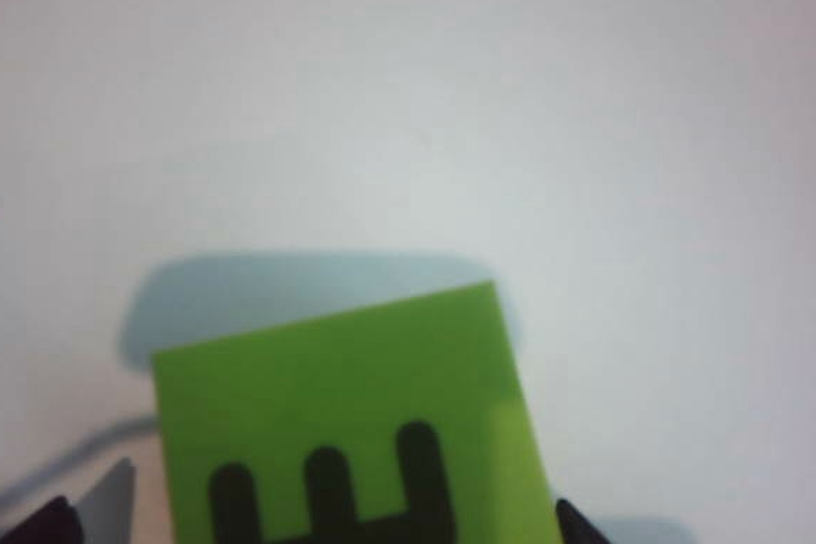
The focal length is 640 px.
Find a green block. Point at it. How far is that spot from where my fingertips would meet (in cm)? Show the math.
Where the fingertips would meet: pixel (313, 522), depth ≈ 9.6 cm
Green block: pixel (354, 461), depth ≈ 8.7 cm
Forward = object depth − fingertip depth = 8.7 − 9.6 = -0.9 cm
Right of the fingertips ≈ 0.6 cm
Down from the fingertips ≈ -1.2 cm
Distance = √(forward² + right² + down²) = √((-0.9)² + 0.6² + (-1.2)²) = 1.6 cm
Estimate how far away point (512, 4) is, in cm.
16.3
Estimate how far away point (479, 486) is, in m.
0.087
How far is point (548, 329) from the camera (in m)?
0.144
